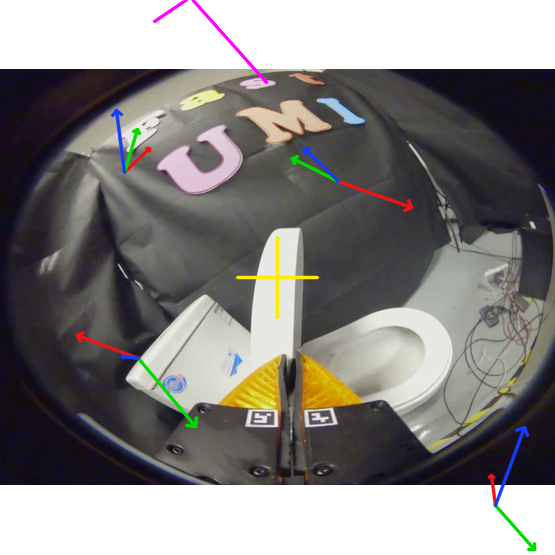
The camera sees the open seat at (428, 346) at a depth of 24.5cm.
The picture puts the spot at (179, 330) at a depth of 31.4cm.
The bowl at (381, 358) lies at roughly 38.2cm from the camera.
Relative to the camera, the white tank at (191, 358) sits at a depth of 29.1cm.
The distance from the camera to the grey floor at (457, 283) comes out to 70.5cm.
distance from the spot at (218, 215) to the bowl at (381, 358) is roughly 70.2cm
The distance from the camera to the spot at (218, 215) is 60.2cm.
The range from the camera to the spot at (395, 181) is 63.2cm.
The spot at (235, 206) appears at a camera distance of 60.0cm.
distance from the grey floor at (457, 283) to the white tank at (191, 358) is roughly 124.4cm
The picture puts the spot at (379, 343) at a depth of 39.8cm.
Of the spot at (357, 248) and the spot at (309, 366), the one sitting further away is the spot at (357, 248).
